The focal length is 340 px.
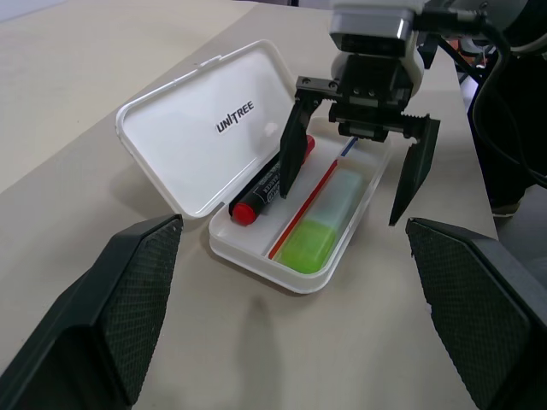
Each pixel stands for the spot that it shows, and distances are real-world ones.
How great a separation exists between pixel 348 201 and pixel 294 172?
0.047m

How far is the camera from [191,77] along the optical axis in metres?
0.231

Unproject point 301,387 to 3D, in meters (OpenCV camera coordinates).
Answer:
(0.014, 0.090, 0.165)

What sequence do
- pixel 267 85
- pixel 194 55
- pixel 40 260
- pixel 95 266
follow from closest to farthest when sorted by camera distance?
1. pixel 95 266
2. pixel 40 260
3. pixel 267 85
4. pixel 194 55

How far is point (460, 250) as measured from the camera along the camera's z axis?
7.6 centimetres

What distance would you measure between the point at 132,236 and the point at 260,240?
156mm

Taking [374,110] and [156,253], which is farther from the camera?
[374,110]

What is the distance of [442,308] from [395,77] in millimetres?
154

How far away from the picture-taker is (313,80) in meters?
0.248

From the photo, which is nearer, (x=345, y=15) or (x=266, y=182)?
(x=345, y=15)

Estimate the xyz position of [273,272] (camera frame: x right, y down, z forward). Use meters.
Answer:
(0.000, 0.040, 0.205)

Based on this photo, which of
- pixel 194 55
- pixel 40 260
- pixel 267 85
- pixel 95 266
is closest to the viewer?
pixel 95 266

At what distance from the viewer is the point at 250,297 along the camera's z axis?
202 millimetres

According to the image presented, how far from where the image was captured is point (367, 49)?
0.189m

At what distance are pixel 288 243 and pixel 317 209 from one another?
0.129 ft

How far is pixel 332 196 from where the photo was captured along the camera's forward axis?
0.857 feet

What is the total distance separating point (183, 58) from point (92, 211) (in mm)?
319

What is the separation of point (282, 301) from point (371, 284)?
0.056 m

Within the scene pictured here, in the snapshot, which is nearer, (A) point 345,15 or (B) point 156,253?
(B) point 156,253

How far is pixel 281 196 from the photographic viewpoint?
0.806 feet

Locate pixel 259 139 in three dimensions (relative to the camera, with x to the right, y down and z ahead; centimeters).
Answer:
(-1.2, -5.6, 28.0)

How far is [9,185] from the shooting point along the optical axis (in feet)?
0.890

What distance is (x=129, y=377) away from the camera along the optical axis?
0.065 metres
